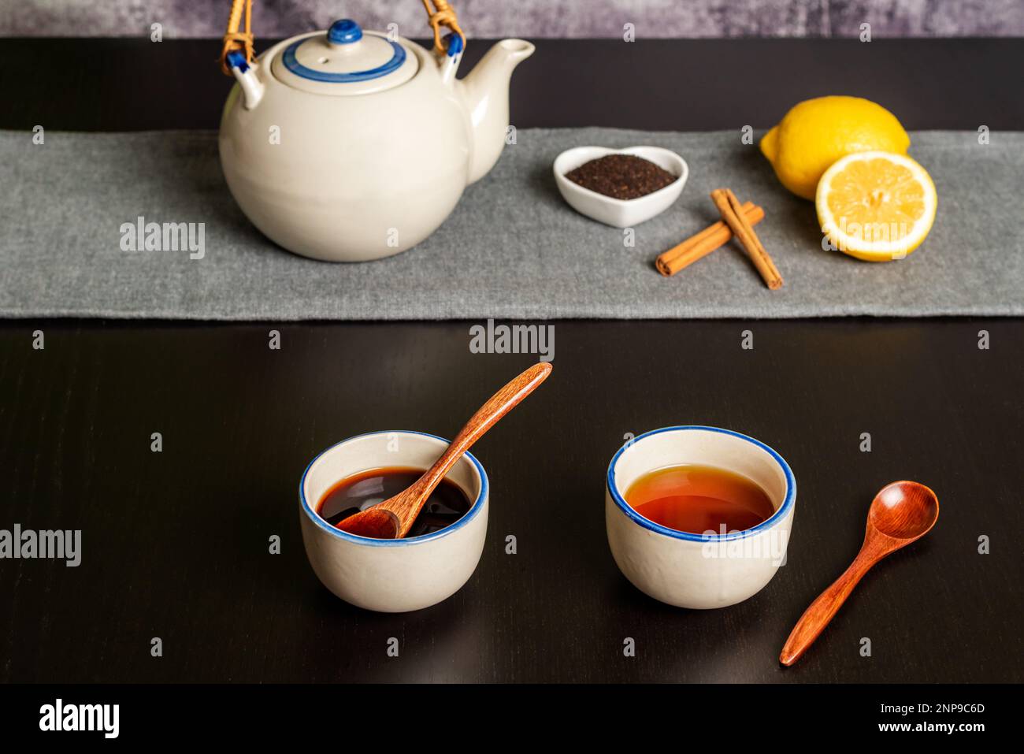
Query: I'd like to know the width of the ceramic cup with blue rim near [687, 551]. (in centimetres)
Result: Maybe 8.0 cm.
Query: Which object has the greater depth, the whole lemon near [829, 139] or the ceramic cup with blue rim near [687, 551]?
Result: The whole lemon sits farther back.
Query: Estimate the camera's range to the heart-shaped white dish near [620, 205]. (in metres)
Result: Estimated at 1.021 m.
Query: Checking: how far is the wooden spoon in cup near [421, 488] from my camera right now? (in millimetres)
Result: I'd estimate 744 mm.
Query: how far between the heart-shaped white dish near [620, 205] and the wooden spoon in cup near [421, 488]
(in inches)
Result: approx 13.0 in
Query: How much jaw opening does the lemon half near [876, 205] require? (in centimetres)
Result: Just about 7.0 cm.
